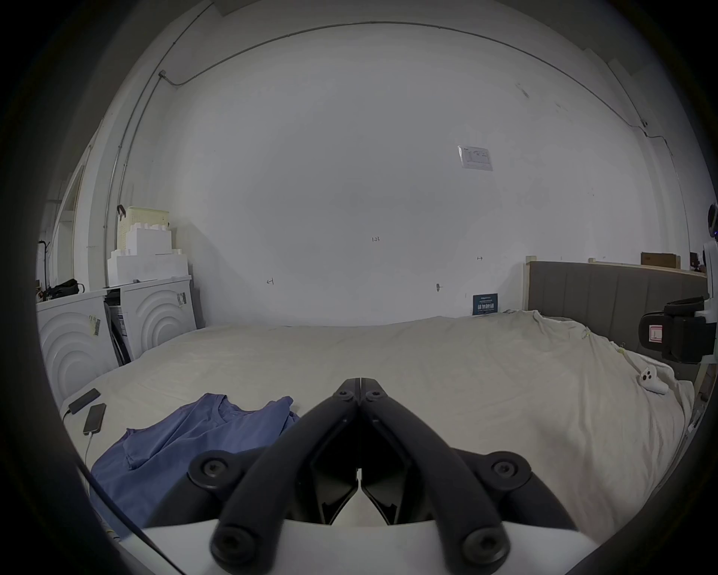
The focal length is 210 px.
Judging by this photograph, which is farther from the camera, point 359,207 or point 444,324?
point 359,207

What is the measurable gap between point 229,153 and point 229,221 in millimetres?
524

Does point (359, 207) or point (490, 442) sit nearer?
point (490, 442)

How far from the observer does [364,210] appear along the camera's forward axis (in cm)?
111.9

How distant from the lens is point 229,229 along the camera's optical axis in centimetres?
118.3

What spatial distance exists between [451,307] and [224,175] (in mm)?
1721

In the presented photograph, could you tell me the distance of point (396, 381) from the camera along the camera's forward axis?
541 mm

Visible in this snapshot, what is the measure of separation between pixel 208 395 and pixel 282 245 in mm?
919

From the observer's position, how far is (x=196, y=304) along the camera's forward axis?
126.3 centimetres

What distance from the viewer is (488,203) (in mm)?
1057

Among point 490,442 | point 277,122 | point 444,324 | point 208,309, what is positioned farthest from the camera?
point 208,309

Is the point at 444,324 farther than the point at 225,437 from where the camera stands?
Yes

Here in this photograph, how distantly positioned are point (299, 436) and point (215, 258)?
4.980 feet

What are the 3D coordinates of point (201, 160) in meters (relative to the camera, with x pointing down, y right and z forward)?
(-0.992, -1.231, 1.135)

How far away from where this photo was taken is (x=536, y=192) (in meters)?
1.010

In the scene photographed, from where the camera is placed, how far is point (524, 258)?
1076 mm

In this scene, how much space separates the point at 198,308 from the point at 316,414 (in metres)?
1.675

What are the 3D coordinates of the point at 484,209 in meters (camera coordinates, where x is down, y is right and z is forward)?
(-0.465, 0.740, 1.064)

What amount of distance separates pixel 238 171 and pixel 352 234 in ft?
3.006

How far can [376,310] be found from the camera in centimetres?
117.7

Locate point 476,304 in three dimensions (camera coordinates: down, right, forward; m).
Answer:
(0.094, 0.688, 1.131)

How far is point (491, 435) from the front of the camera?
29.2cm

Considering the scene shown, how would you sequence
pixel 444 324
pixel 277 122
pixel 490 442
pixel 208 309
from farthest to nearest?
pixel 208 309, pixel 277 122, pixel 444 324, pixel 490 442
